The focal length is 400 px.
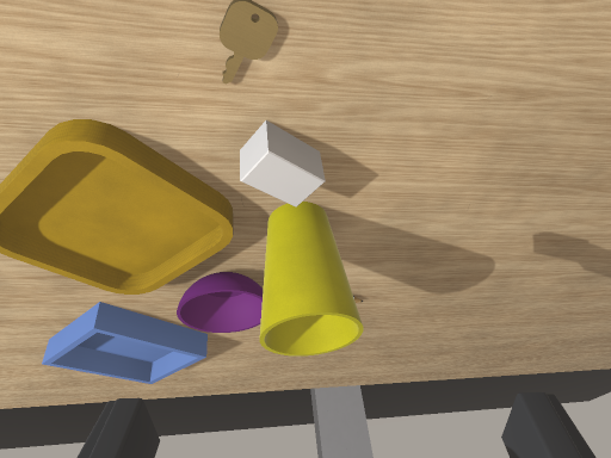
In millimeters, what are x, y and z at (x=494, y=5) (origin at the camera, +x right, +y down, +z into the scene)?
(93, -110, 198)

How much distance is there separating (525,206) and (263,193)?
216mm

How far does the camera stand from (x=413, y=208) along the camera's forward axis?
1.038 ft

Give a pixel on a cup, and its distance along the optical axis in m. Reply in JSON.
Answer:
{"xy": [306, 286], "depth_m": 0.243}

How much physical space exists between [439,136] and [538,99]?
61mm

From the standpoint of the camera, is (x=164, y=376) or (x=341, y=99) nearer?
(x=341, y=99)

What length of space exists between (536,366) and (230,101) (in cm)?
72.1

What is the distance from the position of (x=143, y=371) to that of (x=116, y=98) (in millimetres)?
372

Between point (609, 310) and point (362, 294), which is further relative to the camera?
point (609, 310)

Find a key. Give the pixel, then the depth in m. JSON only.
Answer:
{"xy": [246, 33], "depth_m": 0.192}

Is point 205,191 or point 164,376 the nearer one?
point 205,191

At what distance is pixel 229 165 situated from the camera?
261 mm

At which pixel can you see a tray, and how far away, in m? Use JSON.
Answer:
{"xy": [109, 210], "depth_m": 0.278}

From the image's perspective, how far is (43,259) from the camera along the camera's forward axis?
0.293 m

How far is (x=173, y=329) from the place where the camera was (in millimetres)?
424

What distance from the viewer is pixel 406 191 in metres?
0.300

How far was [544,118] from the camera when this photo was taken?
25.8 cm

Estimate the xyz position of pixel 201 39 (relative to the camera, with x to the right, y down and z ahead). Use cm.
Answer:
(-5.1, -9.2, 19.6)

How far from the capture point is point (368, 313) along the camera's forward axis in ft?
1.504

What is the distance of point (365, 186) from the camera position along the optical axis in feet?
0.955

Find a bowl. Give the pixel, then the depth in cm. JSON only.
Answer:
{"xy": [222, 304], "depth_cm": 38.9}

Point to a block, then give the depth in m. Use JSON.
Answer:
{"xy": [281, 165], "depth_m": 0.228}
